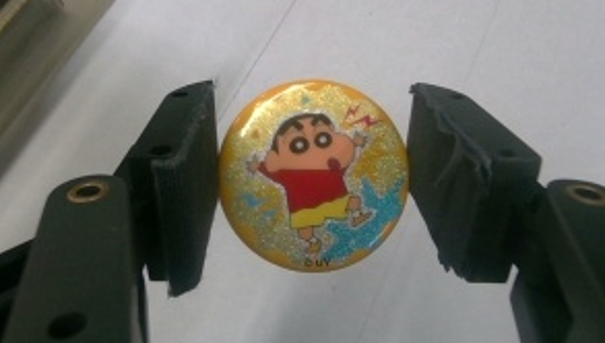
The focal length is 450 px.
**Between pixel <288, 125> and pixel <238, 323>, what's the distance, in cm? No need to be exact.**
10 centimetres

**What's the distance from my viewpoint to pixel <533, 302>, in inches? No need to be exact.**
3 inches

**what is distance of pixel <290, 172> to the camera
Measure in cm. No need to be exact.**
9 centimetres

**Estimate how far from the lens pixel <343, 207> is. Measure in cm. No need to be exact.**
9 centimetres

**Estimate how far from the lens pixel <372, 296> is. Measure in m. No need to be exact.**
0.18 metres

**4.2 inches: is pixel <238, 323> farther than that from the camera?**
Yes

